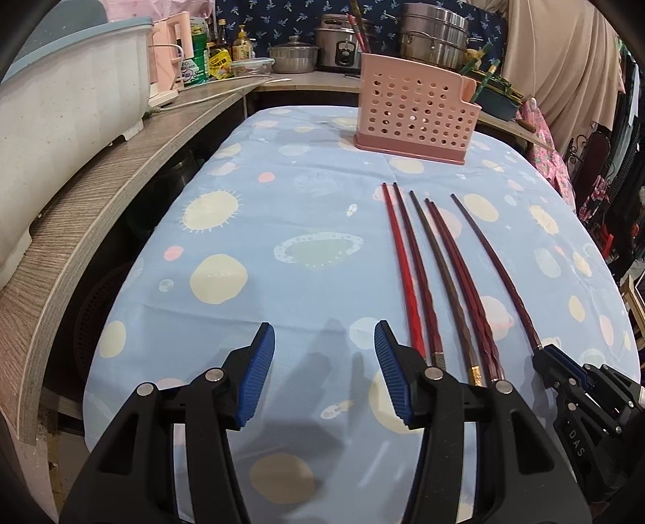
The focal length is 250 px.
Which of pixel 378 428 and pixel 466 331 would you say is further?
pixel 466 331

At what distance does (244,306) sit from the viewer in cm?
16.9

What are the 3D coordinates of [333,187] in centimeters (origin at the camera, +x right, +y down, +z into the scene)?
(1.2, -8.1, 26.4)

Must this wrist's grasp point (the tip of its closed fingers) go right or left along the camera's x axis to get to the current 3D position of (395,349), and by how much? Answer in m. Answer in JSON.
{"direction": "right", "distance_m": 0.030}

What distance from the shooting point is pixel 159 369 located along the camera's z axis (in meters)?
0.131

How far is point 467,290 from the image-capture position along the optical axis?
178 millimetres

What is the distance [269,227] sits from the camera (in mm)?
221

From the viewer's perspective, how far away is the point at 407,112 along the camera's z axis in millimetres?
284

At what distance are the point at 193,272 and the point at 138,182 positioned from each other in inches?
4.27

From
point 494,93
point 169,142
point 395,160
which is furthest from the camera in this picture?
point 494,93

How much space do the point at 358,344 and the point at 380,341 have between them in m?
0.043

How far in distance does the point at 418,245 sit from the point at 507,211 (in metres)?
0.176

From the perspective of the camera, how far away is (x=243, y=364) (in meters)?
0.085

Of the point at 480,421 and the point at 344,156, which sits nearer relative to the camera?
the point at 480,421

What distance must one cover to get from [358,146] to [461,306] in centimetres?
26.9

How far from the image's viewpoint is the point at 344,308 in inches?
6.75

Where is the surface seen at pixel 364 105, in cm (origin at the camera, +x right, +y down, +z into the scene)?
(5.7, -21.5, 29.0)

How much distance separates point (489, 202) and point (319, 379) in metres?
0.301

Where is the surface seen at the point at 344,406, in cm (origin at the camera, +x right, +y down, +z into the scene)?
(1.3, 8.5, 12.8)

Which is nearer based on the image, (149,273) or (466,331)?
(466,331)

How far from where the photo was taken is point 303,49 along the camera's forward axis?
0.633 m

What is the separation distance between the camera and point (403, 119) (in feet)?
0.961

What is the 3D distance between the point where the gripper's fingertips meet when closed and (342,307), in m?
0.043

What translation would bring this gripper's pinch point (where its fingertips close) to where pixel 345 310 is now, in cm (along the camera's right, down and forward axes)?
(1.6, -0.1, 4.0)

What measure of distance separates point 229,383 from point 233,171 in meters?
0.275

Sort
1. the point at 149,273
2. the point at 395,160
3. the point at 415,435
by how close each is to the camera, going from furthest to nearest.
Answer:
1. the point at 395,160
2. the point at 149,273
3. the point at 415,435

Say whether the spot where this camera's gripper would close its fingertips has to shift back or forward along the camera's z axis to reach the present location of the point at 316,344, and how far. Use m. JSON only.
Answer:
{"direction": "forward", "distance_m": 0.023}
